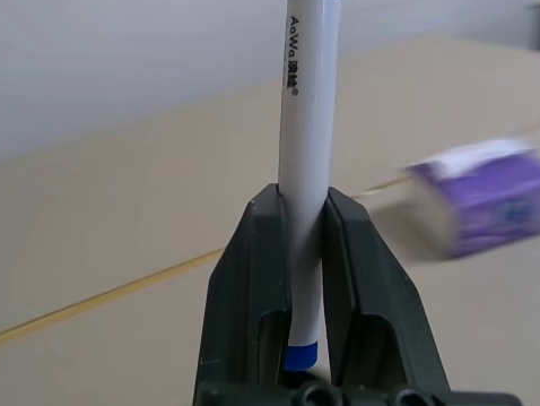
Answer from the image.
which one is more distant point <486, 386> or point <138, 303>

Point <138, 303>.

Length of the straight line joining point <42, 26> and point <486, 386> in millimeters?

1091 millimetres.

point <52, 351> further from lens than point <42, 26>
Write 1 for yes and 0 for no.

0

